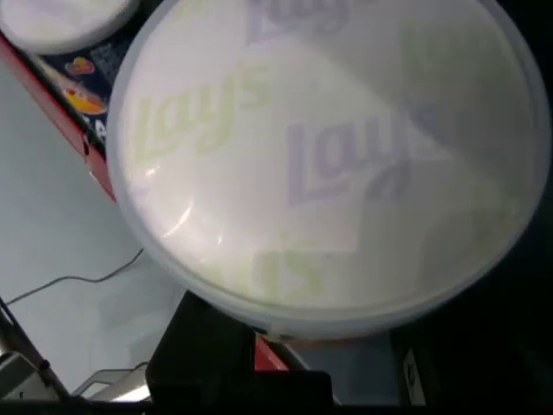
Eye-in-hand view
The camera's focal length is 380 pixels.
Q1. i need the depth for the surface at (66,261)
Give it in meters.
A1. 1.334 meters

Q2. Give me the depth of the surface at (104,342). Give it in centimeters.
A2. 122.9 centimeters

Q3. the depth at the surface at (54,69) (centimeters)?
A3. 18.7 centimeters

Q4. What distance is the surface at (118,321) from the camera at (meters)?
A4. 1.252 meters

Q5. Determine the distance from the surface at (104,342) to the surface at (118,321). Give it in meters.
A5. 0.076 meters

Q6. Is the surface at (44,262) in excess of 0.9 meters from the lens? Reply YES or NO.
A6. YES

